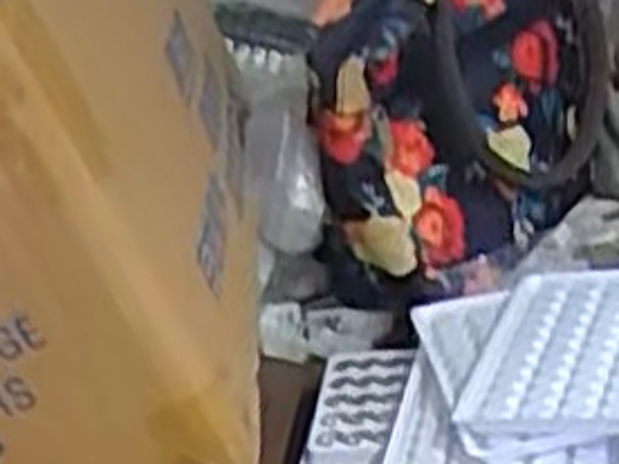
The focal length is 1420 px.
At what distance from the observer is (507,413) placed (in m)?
0.535

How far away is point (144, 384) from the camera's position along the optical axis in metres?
0.450

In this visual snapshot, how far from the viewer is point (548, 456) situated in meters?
0.533

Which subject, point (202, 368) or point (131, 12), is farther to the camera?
point (131, 12)

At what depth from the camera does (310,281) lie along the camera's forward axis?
72.6cm

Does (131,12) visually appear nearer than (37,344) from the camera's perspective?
No

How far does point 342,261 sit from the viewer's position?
678 millimetres

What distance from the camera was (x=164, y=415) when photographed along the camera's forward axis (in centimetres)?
45.4

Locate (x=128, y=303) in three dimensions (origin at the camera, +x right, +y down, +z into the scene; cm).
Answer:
(-5.5, 2.2, 44.3)

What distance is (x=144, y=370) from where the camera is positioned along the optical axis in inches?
17.69

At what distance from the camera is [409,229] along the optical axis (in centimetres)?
65.9

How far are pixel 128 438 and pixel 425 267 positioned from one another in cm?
24.0

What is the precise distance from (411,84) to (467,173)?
5.2cm

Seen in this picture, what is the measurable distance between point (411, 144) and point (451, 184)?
0.036 meters

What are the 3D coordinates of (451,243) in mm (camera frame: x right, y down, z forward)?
(67, 5, 668)

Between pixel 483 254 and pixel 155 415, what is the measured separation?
238mm

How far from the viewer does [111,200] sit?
0.437 meters

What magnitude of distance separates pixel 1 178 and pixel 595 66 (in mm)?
451

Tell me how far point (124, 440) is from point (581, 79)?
1.370 feet

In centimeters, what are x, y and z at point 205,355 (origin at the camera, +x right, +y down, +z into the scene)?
(-3.3, 3.9, 45.7)
